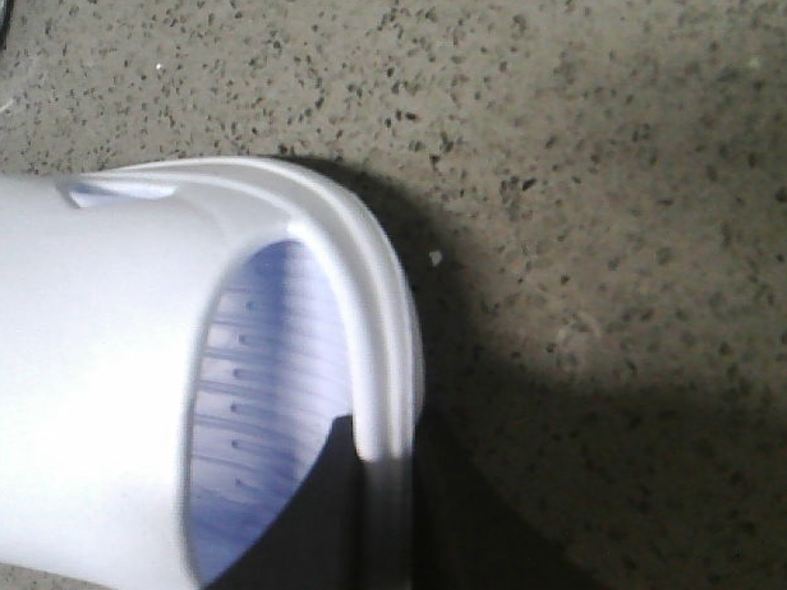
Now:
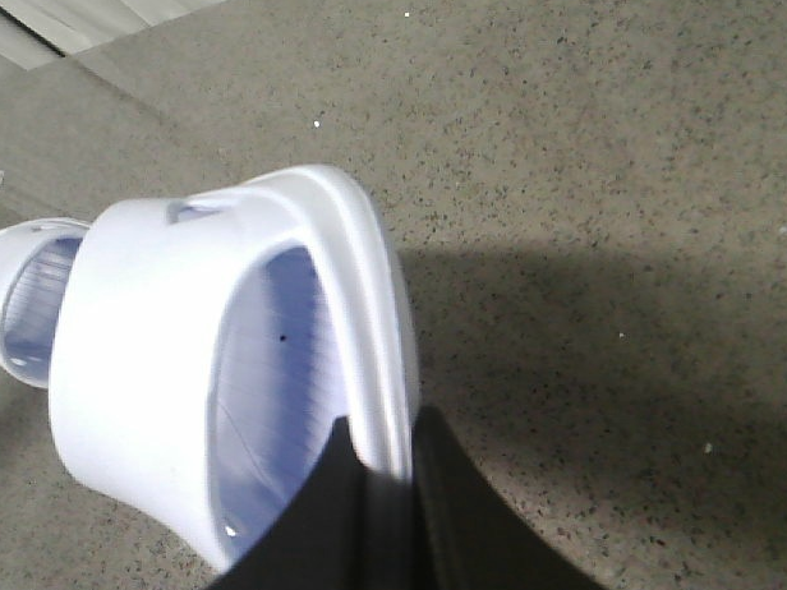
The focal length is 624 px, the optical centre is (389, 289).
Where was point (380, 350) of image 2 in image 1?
moved
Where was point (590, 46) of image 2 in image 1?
out of view
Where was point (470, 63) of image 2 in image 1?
out of view
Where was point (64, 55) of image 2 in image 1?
out of view
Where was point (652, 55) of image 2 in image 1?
out of view
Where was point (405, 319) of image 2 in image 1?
moved
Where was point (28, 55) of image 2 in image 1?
out of view
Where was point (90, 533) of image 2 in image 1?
out of view
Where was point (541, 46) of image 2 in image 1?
out of view
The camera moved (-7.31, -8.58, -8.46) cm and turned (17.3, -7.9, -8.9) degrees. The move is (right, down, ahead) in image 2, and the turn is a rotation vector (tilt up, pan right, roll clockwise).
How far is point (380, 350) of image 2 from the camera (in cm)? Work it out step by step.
Match in image 1: it moved, so can't triangulate
Estimated depth ≈ 10.3 cm
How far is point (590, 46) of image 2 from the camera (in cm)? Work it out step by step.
Match in image 1: out of view, so can't triangulate
Estimated depth ≈ 34.8 cm
